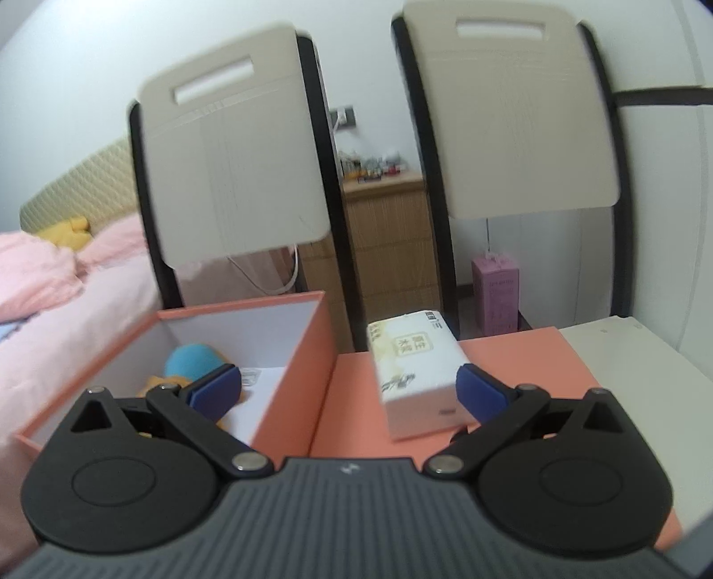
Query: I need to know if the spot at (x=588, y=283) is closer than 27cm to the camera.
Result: no
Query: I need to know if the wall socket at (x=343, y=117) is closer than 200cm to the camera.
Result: yes
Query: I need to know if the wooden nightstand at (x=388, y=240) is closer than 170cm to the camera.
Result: yes
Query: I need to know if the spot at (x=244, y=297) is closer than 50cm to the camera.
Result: no
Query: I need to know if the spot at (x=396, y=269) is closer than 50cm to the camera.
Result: no
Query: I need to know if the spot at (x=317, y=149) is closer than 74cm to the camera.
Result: yes
